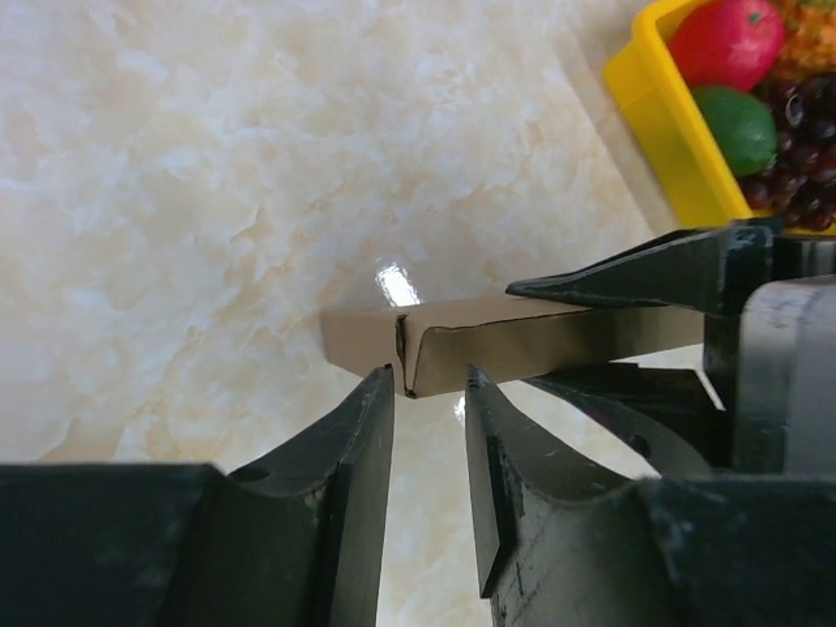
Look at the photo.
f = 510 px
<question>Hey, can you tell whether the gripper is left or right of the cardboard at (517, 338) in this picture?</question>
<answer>Left</answer>
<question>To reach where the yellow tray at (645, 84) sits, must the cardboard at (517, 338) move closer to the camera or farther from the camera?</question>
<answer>Farther</answer>
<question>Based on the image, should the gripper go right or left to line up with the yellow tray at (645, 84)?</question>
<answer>Right</answer>
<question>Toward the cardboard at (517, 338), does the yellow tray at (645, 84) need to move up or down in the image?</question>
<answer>Down</answer>
